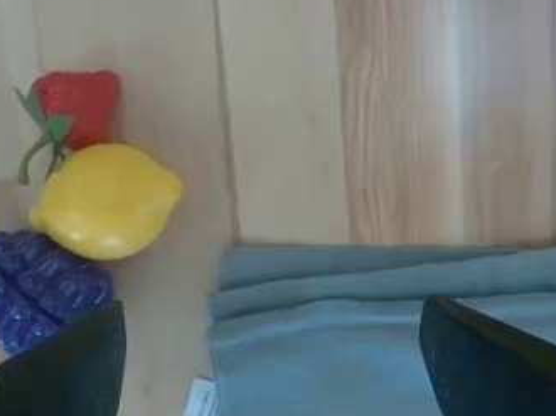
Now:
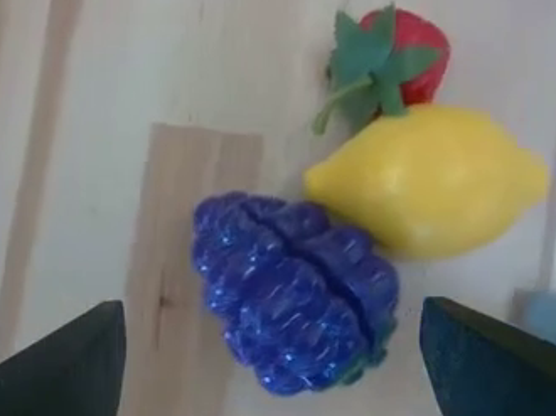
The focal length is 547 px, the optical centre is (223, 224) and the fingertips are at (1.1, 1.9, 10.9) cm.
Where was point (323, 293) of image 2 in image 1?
[31, 314]
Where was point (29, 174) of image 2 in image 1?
out of view
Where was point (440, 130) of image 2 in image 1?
[95, 169]
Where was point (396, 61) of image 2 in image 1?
[52, 123]
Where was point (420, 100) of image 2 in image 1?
[87, 142]
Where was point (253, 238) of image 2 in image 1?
out of view
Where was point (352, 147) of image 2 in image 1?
[45, 193]
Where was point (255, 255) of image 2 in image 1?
out of view
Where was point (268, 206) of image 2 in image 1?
[7, 246]
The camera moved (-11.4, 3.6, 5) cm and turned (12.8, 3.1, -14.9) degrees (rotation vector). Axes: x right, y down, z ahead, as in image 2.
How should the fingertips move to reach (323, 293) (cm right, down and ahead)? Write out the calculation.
Match in image 1: (31, 314)
Lens distortion: small
With the camera's turn undone = (31, 314) rotated by (-12.8, -3.1, 14.9) degrees = (-49, 386)
Shift in x = -49 - 323 = -372 px
Pixels from centre = -49 - 223 = -272 px
Depth = (focal length × move right - pixels from centre × move ahead) / shift = (547 × (-11.4) - (-272) × 5) / (-372) = (-6235.8 - (-1360)) / (-372) = -4875.8 / (-372) = 13.1 cm
Right of the camera = (x - centre x) × depth / focal length = (323 - 223) × 13.1 / 547 = 2.4 cm
Down from the camera = (y - centre y) × depth / focal length = (293 - 224) × 13.1 / 547 = 1.7 cm
From the fingertips = (right, down, depth) - fingertips = (2.4, 1.7, 13.1) - (1.1, 1.9, 10.9) = (1.3, -0.2, 2.2) cm
Is that point where the fingertips would close? no
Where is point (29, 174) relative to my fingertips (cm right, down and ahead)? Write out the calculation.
Match in image 1: out of view, so can't triangulate
Estimated depth ≈ 18.8 cm
Right of the camera = (x - centre x) × depth / focal length = (29 - 223) × 18.8 / 547 = -6.7 cm
Down from the camera = (y - centre y) × depth / focal length = (174 - 224) × 18.8 / 547 = -1.7 cm
From the fingertips = (right, down, depth) - fingertips = (-6.7, -1.7, 18.8) - (1.1, 1.9, 10.9) = (-7.8, -3.6, 7.9) cm
Is that point where the fingertips would close? no
